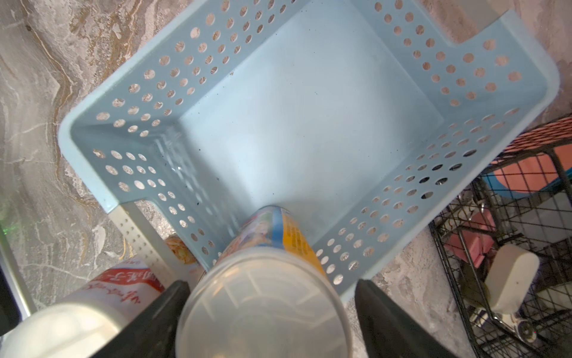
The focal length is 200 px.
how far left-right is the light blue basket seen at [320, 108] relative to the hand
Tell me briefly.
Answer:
I'd say 0.048 m right.
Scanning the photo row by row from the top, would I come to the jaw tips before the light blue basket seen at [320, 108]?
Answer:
No.
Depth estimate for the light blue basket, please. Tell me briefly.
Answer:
Roughly 0.218 m.
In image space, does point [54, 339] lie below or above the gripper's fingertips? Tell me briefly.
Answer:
Point [54, 339] appears below the gripper's fingertips in the picture.
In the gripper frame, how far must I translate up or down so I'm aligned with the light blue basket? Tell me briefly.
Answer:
Target offset 0.052 m up.
